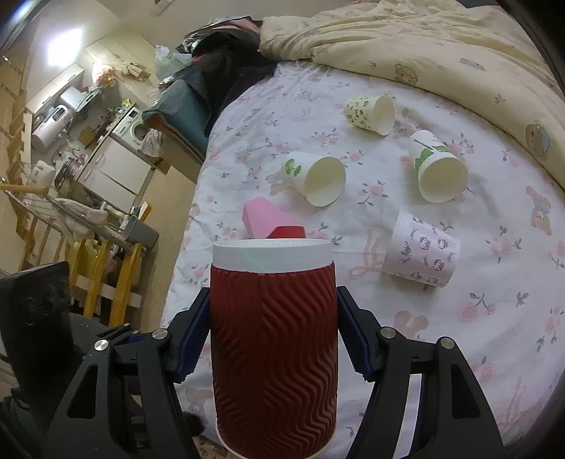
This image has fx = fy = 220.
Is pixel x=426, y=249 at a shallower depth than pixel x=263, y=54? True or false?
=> True
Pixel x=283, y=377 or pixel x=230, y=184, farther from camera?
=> Pixel x=230, y=184
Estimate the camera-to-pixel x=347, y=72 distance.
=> 43.1 cm
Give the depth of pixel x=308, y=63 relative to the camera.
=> 57.4 cm
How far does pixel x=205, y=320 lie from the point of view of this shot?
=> 9.6 cm
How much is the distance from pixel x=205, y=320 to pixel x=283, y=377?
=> 4.6 cm
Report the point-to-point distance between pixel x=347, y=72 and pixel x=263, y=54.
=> 57.4 cm
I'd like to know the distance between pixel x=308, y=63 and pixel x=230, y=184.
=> 55.4 cm
